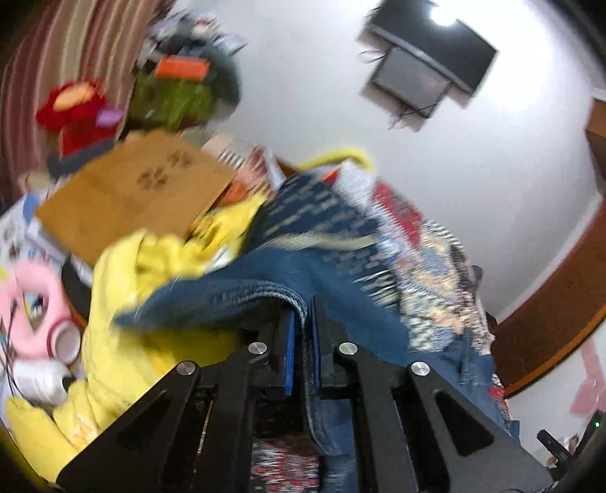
[INFO] the point at (331, 83) depth: 1087 mm.
[INFO] depth at the point at (360, 186): 561 mm.
[INFO] the point at (189, 353) z distance from camera: 176 mm.
[INFO] nearer item, the point at (212, 379) vs the point at (381, 261): The point at (212, 379).
[INFO] the point at (384, 331) depth: 174 mm.
